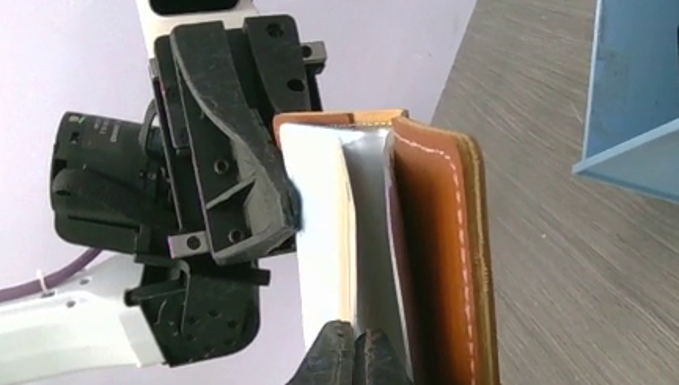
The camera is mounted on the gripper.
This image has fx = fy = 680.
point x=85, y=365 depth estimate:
415mm
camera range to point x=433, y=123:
680mm
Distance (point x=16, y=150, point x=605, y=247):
583mm
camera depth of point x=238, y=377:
847mm
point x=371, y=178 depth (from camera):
140mm
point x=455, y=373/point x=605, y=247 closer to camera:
point x=455, y=373
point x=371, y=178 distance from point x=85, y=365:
337mm
